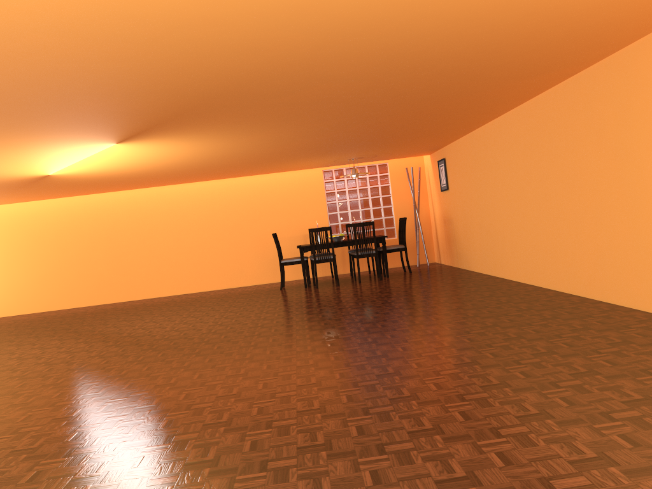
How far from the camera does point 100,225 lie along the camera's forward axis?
8.97 metres

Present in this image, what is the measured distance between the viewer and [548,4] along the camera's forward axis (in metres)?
2.63

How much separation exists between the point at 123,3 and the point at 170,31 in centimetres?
34

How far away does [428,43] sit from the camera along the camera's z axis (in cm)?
301

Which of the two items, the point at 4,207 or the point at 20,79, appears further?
the point at 4,207

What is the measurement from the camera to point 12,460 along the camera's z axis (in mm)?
2361

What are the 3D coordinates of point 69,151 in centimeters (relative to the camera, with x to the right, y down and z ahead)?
(-221, -80, 486)

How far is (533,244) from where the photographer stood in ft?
17.6

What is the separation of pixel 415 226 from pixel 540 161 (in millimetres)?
4057

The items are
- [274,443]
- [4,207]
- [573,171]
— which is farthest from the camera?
[4,207]

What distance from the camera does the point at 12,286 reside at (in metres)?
8.92

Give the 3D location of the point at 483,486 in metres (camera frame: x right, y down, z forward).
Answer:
(0.46, 0.71, 1.66)

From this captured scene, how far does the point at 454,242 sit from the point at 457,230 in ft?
0.94

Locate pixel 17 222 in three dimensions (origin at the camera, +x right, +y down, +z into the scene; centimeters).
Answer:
(-486, -35, 889)

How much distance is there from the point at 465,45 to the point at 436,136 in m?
3.66

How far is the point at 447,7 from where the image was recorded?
252 cm

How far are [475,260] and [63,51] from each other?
5688 millimetres

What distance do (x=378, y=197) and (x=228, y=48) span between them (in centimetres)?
665

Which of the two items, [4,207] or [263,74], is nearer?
[263,74]

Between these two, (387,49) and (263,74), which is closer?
(387,49)

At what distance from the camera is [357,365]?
3242 mm

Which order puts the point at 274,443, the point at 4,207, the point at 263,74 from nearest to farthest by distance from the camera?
the point at 274,443, the point at 263,74, the point at 4,207

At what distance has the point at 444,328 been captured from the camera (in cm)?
395
